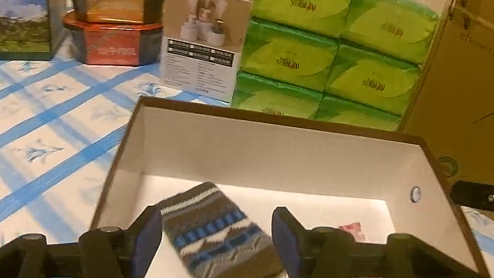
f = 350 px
**What is the longest dimension of the green tissue pack at pixel <278, 53>?**
127 millimeters.

**Calculate the distance from the striped knit sock at pixel <220, 245> to the green tissue box at pixel <257, 93>.**
258 millimeters.

